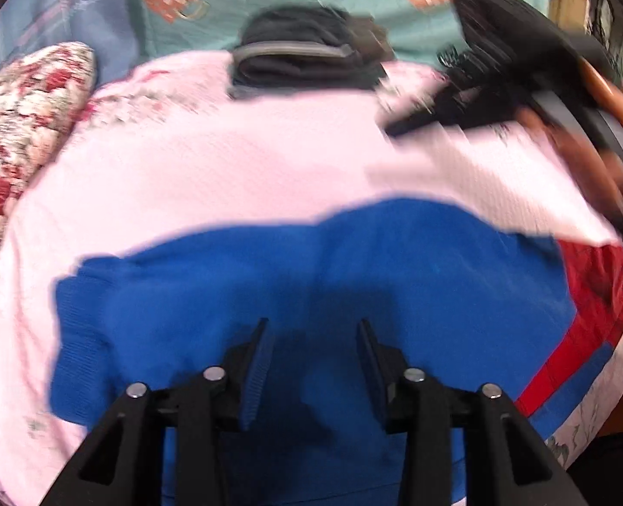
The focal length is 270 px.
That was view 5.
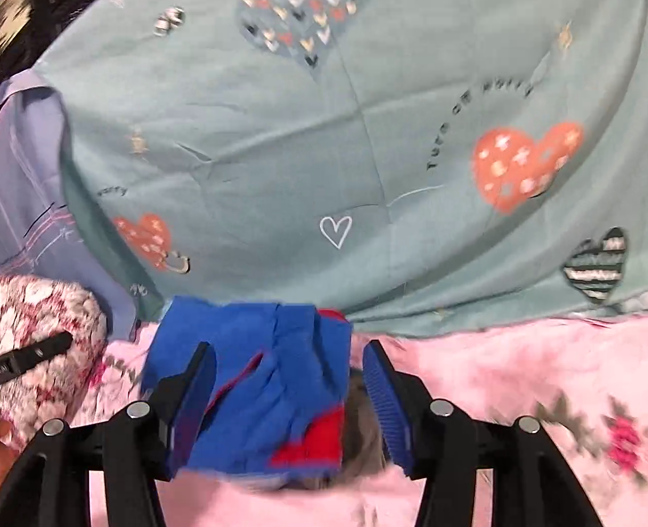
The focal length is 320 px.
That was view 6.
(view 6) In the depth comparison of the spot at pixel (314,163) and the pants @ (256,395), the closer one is the pants @ (256,395).
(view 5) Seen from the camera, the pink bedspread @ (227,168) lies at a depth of 0.249 meters.
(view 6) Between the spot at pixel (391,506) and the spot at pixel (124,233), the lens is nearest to the spot at pixel (391,506).
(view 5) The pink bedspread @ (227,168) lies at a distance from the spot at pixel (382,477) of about 0.276 meters.
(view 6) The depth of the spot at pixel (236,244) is 0.454 meters.
